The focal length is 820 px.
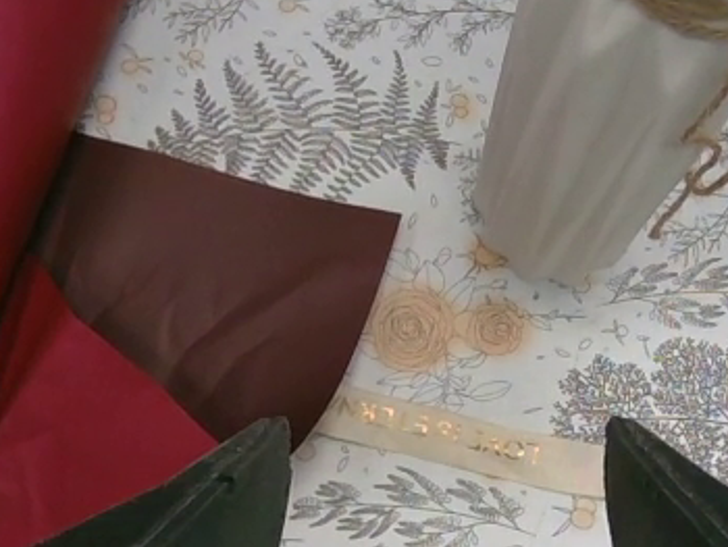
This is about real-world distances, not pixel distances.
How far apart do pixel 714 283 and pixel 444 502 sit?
0.571 feet

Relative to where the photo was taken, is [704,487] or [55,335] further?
[55,335]

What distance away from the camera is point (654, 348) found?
1.275 feet

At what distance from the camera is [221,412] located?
0.38 metres

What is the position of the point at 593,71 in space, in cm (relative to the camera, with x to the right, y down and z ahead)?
(6.4, -5.6, 22.6)

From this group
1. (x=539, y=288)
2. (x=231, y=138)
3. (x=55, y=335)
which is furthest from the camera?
(x=231, y=138)

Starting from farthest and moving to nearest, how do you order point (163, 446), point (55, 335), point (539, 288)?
point (539, 288), point (55, 335), point (163, 446)

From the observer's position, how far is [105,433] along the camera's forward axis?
1.150ft

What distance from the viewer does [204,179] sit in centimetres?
42.4

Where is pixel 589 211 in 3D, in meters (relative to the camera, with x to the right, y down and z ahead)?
(0.085, -0.024, 0.303)

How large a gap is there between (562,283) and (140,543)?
0.34 meters

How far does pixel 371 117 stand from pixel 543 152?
16.6cm

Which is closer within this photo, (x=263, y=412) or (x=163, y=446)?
(x=163, y=446)

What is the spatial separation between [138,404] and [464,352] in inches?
5.91

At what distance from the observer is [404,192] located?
1.372 ft

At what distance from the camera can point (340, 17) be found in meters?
0.45

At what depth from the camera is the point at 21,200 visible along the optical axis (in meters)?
0.39

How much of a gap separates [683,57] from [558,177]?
0.08 metres

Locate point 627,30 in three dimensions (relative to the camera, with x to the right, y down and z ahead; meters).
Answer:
(0.068, -0.063, 0.210)

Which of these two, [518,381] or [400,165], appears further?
[400,165]

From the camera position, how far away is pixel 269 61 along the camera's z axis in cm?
44.3

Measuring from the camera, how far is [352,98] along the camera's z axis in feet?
1.43

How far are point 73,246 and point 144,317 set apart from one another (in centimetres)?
5.1
